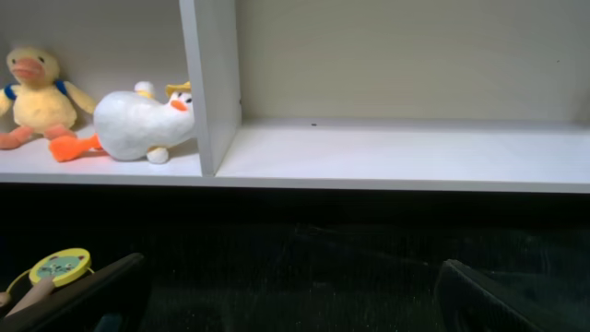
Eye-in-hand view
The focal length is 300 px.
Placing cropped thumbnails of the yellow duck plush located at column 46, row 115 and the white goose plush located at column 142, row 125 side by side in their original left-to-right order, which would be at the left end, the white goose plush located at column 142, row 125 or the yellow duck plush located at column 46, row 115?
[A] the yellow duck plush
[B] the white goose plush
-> A
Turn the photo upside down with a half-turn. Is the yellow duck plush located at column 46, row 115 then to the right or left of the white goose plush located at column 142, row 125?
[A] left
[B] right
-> B
